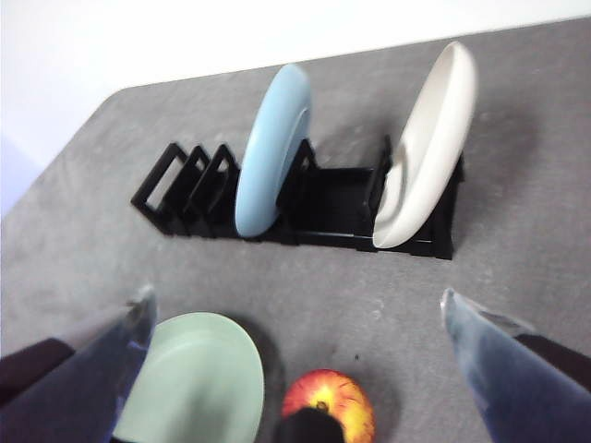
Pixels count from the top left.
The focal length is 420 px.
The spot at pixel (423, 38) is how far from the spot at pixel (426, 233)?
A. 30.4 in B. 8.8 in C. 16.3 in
C. 16.3 in
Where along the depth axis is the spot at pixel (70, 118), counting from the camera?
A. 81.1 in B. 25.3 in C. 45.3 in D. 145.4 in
C. 45.3 in
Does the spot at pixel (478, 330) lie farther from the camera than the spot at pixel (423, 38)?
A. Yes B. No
B. No
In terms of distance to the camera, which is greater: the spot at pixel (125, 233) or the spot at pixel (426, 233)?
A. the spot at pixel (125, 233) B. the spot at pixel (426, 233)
A. the spot at pixel (125, 233)
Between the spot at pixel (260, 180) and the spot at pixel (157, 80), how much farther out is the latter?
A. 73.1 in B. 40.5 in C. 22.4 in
C. 22.4 in
